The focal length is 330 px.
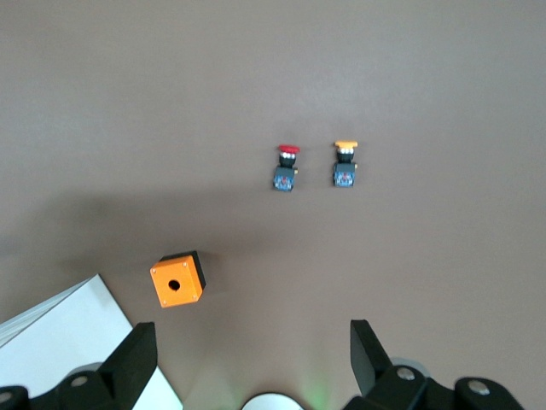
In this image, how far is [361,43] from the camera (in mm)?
551

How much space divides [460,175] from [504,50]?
21.4 cm

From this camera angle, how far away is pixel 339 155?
0.573 meters

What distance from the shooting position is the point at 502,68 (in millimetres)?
550

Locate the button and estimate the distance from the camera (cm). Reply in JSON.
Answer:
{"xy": [287, 162], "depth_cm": 57.7}

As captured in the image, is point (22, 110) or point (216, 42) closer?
point (216, 42)

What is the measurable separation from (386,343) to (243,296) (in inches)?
12.10

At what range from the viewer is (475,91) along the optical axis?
0.559 meters

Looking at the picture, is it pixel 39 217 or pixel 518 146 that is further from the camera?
pixel 39 217

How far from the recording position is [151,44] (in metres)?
0.566

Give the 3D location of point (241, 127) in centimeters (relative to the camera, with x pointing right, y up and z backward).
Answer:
(-6.1, 14.0, -59.1)

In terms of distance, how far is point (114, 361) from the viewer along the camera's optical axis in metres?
0.116

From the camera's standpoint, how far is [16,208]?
0.641 m

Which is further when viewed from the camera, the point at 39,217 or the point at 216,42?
the point at 39,217

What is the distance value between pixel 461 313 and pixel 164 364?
62.2 centimetres

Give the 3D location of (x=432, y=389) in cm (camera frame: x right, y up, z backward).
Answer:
(4.9, -5.7, -10.2)

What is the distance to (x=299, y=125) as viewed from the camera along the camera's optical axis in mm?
585

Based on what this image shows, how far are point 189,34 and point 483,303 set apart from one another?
29.12 inches
